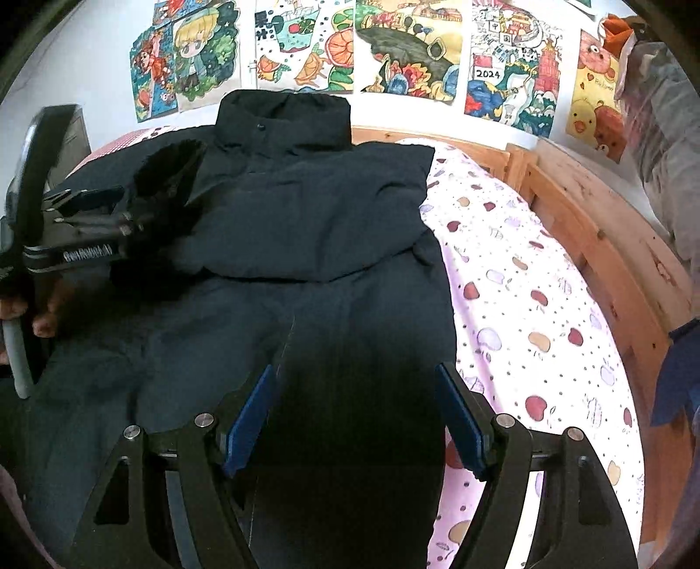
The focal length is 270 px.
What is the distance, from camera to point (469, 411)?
0.251 ft

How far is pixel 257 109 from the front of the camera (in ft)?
1.171

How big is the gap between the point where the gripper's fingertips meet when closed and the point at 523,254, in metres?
0.180

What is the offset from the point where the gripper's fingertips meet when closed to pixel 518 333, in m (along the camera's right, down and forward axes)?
(0.103, -0.013, 0.015)

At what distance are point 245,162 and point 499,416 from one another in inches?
17.83

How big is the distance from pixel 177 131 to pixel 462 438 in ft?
1.837

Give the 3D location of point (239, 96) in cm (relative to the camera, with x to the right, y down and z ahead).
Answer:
(-18.8, -33.2, 33.2)

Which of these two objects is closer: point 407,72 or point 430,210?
point 430,210

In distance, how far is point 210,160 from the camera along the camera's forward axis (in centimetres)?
35.6

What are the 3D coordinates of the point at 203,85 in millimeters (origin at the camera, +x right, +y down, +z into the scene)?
(-439, -620, 521)

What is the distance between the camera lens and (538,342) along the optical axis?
139mm

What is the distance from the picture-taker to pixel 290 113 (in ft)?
1.236

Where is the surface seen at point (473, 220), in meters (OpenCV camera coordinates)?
(0.123, -0.076, 0.248)

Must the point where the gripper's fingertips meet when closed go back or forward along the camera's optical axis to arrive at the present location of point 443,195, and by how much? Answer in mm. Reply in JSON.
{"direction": "forward", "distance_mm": 161}

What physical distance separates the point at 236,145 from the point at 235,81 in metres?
0.393

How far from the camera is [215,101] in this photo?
22.28 inches

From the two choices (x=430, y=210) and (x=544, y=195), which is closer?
(x=430, y=210)

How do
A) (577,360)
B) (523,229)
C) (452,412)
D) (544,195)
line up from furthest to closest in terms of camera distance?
(544,195) > (523,229) > (577,360) > (452,412)

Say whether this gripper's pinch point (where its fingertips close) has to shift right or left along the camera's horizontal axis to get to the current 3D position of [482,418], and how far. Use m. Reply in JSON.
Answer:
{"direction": "right", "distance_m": 0.040}

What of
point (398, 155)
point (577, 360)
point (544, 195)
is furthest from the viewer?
point (544, 195)

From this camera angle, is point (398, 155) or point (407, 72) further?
point (407, 72)

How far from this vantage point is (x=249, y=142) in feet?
1.234

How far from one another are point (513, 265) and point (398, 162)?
0.189 m

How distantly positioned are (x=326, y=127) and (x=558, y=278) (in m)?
0.384

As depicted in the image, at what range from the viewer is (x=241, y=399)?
0.271ft

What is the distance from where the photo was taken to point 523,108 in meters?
0.466

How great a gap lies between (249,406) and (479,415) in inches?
2.99
